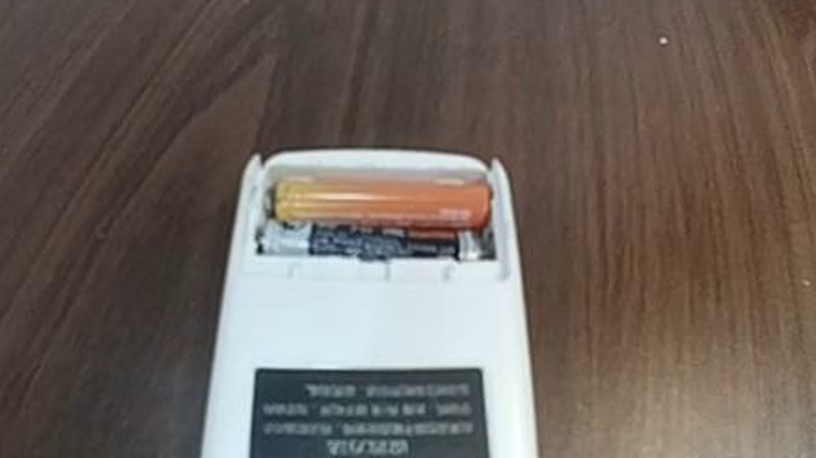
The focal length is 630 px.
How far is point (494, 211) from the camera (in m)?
0.120
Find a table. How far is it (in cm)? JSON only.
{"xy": [4, 146], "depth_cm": 15.3}
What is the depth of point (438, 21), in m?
0.178
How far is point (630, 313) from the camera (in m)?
0.124
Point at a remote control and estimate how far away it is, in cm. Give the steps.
Location: (369, 404)
Edges: (207, 408), (533, 408)
Apparent size = 533 - 207 = 326 px
Actual size ~ 5.2 cm
Distance = focal length * actual size / apparent size = 630 * 5.2 / 326 = 10.0 cm
